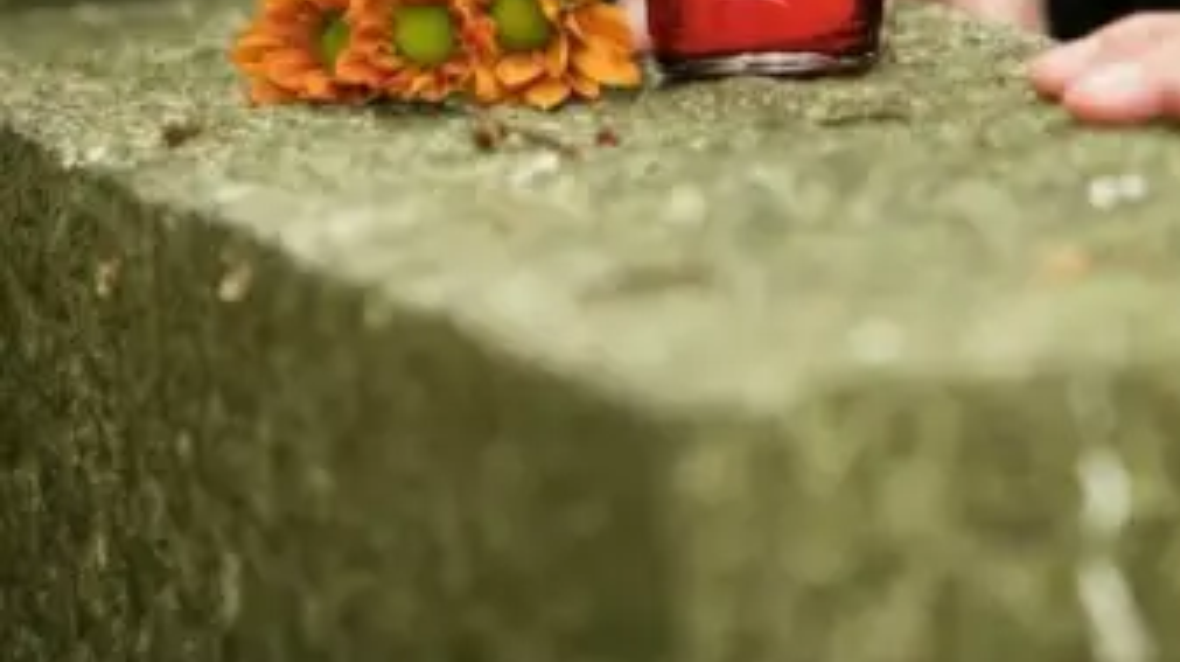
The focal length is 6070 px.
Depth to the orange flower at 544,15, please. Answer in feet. around 4.5 feet
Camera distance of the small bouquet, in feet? around 4.5 feet
